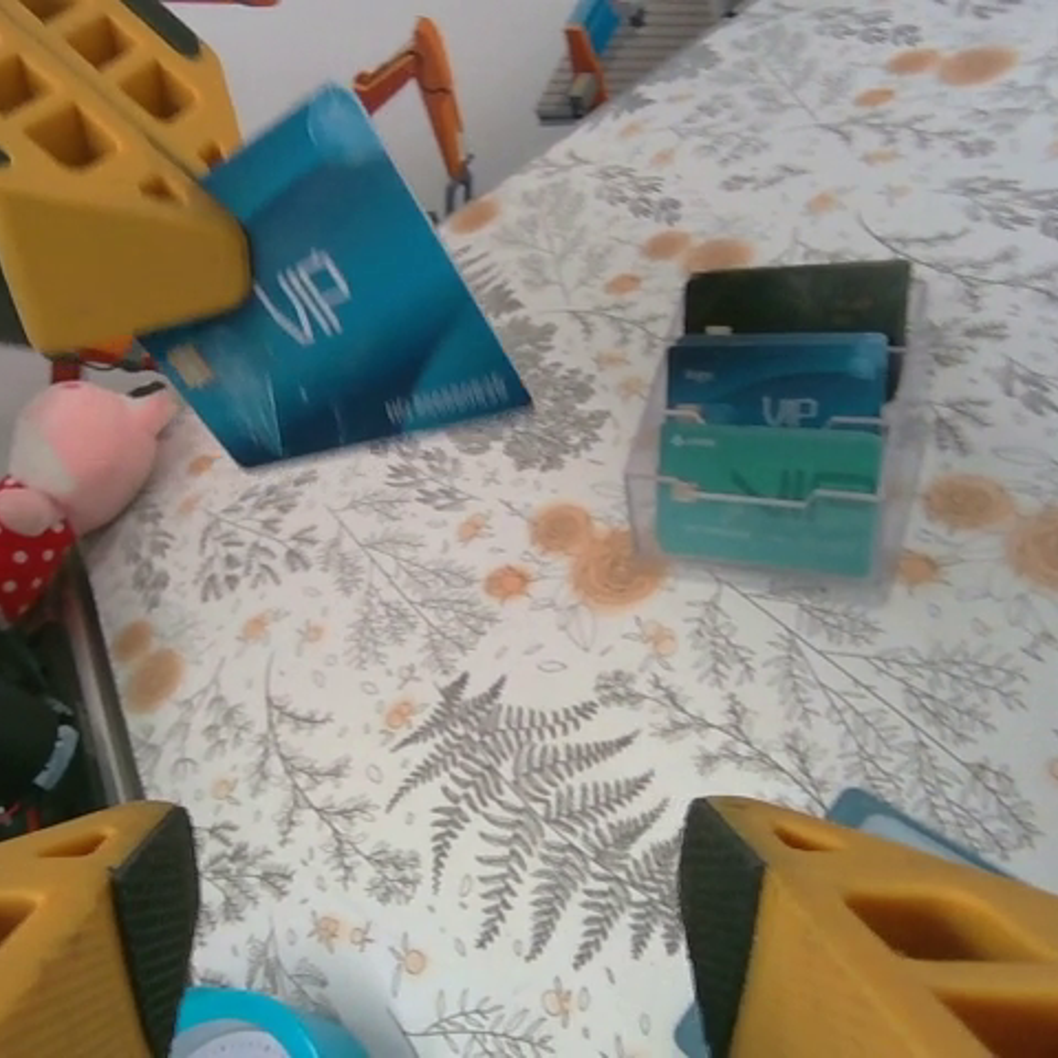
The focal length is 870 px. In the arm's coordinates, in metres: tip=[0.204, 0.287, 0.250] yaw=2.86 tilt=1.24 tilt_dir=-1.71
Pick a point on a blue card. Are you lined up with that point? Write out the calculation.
Blue card: at (360, 340)
Spot straight below the gripper: below the image
Offset right in the image ≈ -0.008 m
Offset up in the image ≈ 0.081 m
Image right, in the arm's axes = (cos(yaw), sin(yaw)) = (cos(2.86), sin(2.86)) = (-0.961, 0.278)
Image up, in the arm's axes = (-sin(yaw), cos(yaw)) = (-0.278, -0.961)
Move = offset right × image right + offset up × image up = -0.008 × (-0.961, 0.278) + 0.081 × (-0.278, -0.961) = (-0.015, -0.080) m
New position = tip + move = (0.204, 0.287) + (-0.015, -0.080) = (0.189, 0.207) m
Length of the move = √((-0.015)² + (-0.080)²) = 0.081 m
Lined up (within 0.02 m)? 0.081 ≥ 0.02, so no
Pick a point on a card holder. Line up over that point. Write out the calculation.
Card holder: at (807, 505)
Spot straight below the gripper: below the image
Offset right in the image ≈ 0.074 m
Offset up in the image ≈ 0.198 m
Image right, in the arm's axes = (cos(yaw), sin(yaw)) = (cos(2.86), sin(2.86)) = (-0.961, 0.278)
Image up, in the arm's axes = (-sin(yaw), cos(yaw)) = (-0.278, -0.961)
Move = offset right × image right + offset up × image up = 0.074 × (-0.961, 0.278) + 0.198 × (-0.278, -0.961) = (-0.126, -0.170) m
New position = tip + move = (0.204, 0.287) + (-0.126, -0.170) = (0.078, 0.117) m
Length of the move = √((-0.126)² + (-0.170)²) = 0.212 m
Lined up before moving (within 0.02 m)? 0.212 ≥ 0.02, so no
